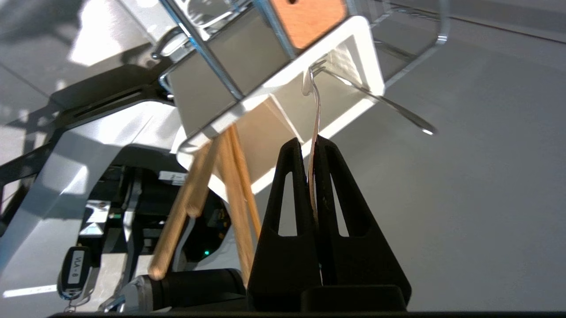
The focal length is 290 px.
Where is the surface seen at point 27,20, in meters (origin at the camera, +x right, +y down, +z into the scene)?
(-0.495, -0.280, 0.549)

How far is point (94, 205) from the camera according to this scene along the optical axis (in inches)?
20.99

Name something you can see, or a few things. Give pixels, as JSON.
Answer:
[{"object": "fork", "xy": [317, 114]}]

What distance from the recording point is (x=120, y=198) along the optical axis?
0.55 m

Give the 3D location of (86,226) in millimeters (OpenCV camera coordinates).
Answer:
(-378, 119, 544)

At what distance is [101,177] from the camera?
51.5cm

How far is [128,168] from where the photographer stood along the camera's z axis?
1.741 feet

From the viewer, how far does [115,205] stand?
21.57 inches

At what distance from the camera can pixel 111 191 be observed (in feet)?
1.75

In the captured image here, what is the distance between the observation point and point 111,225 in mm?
566

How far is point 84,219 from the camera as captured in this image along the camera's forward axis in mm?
537
